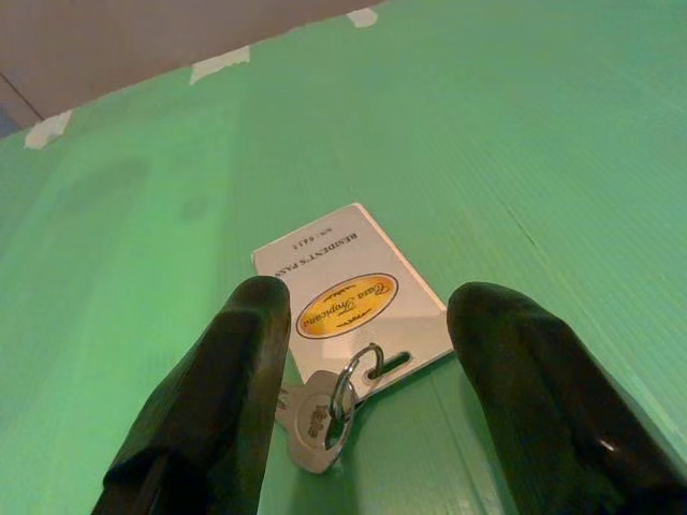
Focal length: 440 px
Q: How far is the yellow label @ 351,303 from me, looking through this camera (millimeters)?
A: 161mm
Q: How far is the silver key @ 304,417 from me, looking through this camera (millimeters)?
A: 131mm
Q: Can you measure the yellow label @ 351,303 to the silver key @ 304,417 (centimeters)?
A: 4.6cm
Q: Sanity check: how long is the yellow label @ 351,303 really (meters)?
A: 0.040m
